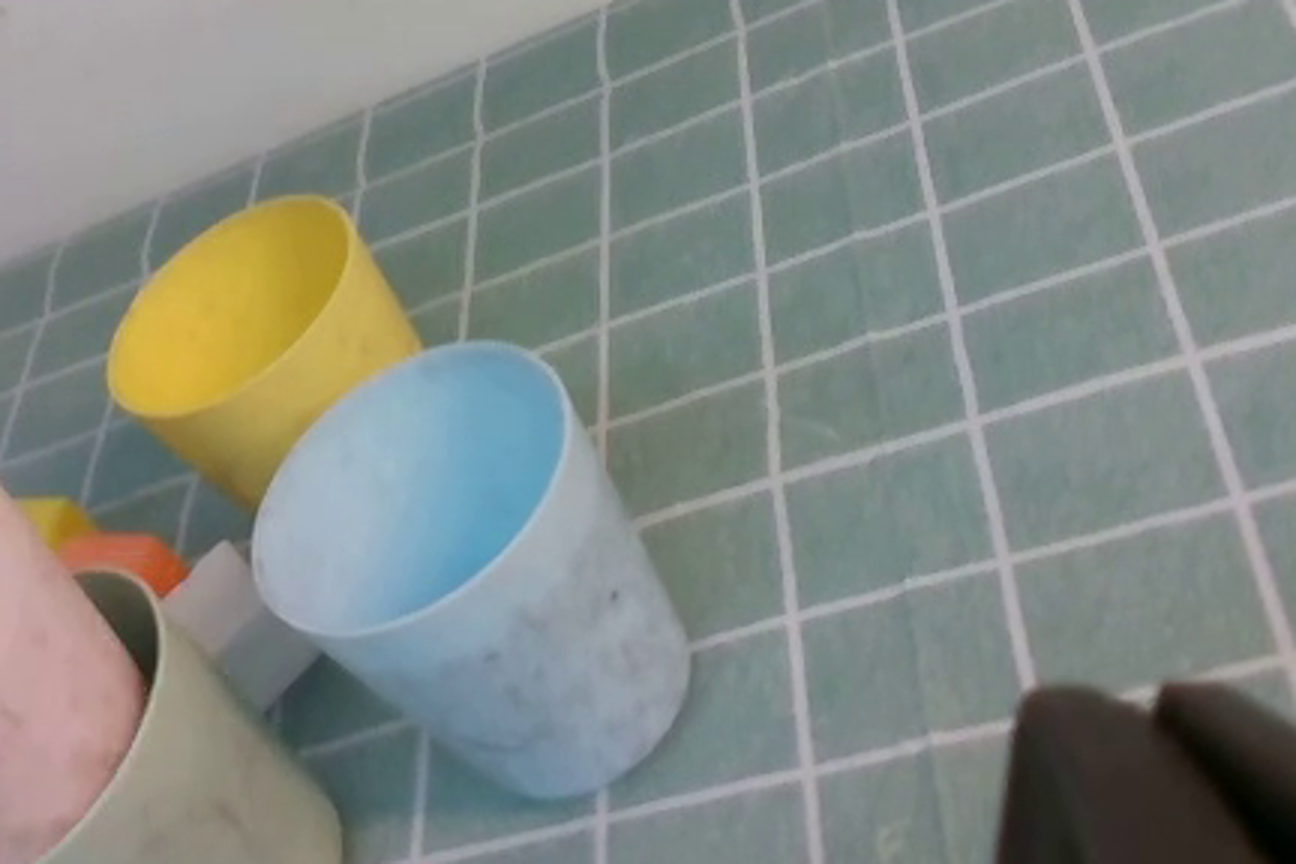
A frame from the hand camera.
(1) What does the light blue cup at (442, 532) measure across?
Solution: Something like 7.0 centimeters.
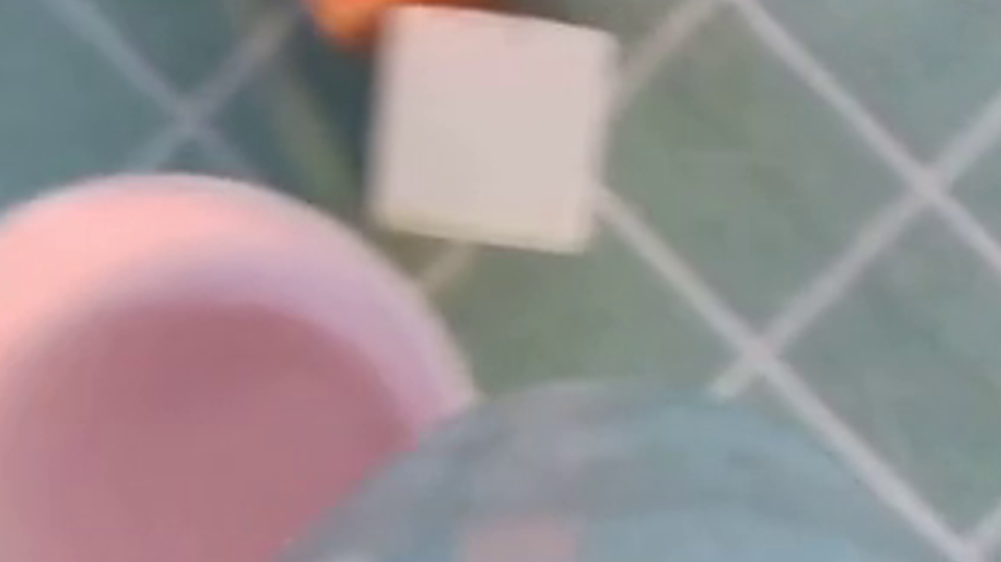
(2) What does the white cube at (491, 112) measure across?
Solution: Something like 3.8 centimeters.
